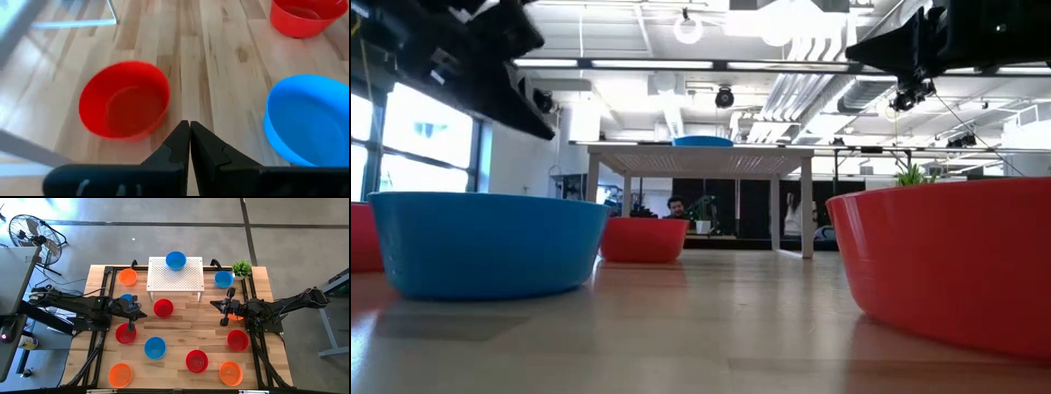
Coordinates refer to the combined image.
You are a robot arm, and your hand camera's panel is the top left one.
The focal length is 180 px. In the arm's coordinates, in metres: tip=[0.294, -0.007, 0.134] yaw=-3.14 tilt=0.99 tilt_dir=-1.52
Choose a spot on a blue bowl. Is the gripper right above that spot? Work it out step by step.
Blue bowl: at (308, 117)
Spot straight below the gripper: (192, 178)
Gap right in the picture ≈ 0.163 m
Gap up in the picture ≈ 0.074 m
Picture right, in the arm's axes = (cos(yaw), sin(yaw)) = (cos(-3.14), sin(-3.14)) = (-1.000, -0.002)
Picture up, in the arm's axes = (-sin(yaw), cos(yaw)) = (0.002, -1.000)
Move = gap right * picture right + gap up * picture up = 0.163 * (-1.000, -0.002) + 0.074 * (0.002, -1.000) = (-0.163, -0.074) m
Goal = tip + move = (0.294, -0.007) + (-0.163, -0.074) = (0.131, -0.081) m
Distance to move = sqrt((-0.163)^2 + (-0.074)^2) = 0.179 m
Lined up (within 0.02 m)? 0.179 >= 0.02, so no
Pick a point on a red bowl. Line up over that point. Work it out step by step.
Red bowl: at (124, 97)
Spot straight below the gripper: (192, 178)
Gap right in the picture ≈ -0.101 m
Gap up in the picture ≈ 0.116 m
Picture right, in the arm's axes = (cos(yaw), sin(yaw)) = (cos(-3.14), sin(-3.14)) = (-1.000, -0.002)
Picture up, in the arm's axes = (-sin(yaw), cos(yaw)) = (0.002, -1.000)
Move = gap right * picture right + gap up * picture up = -0.101 * (-1.000, -0.002) + 0.116 * (0.002, -1.000) = (0.101, -0.116) m
Goal = tip + move = (0.294, -0.007) + (0.101, -0.116) = (0.395, -0.123) m
Distance to move = sqrt(0.101^2 + (-0.116)^2) = 0.154 m
Lined up before moving (within 0.02 m)? 0.154 >= 0.02, so no
